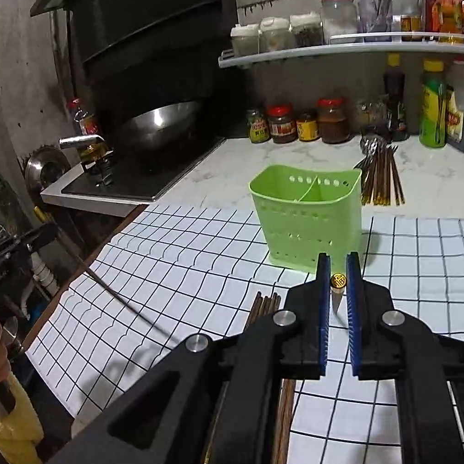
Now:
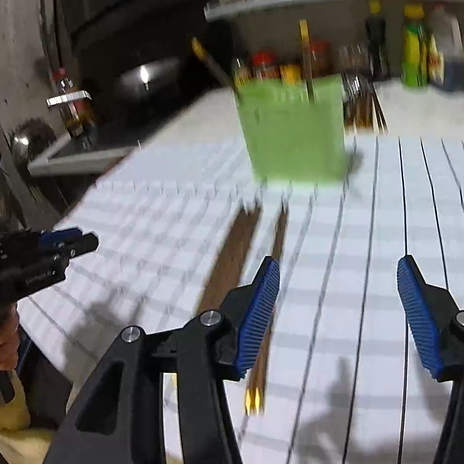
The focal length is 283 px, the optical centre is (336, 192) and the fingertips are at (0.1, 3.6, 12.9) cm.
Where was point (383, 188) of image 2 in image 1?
[399, 269]
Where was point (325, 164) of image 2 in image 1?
[342, 249]
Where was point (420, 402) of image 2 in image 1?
out of view
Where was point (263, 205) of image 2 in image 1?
[280, 290]
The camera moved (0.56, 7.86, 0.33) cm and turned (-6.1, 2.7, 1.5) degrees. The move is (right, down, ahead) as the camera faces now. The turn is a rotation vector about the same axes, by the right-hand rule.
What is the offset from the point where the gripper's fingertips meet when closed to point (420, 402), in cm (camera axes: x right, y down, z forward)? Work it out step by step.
In image 1: out of view, so can't triangulate
Depth by eye: about 16.5 cm
Right of the camera: about 6.4 cm
Down from the camera: about 16.0 cm
Offset = (right, down, depth) - fingertips = (6.4, 16.0, 16.5) - (0.1, 3.6, 12.9) = (6.3, 12.4, 3.6) cm
Between the fingers? no
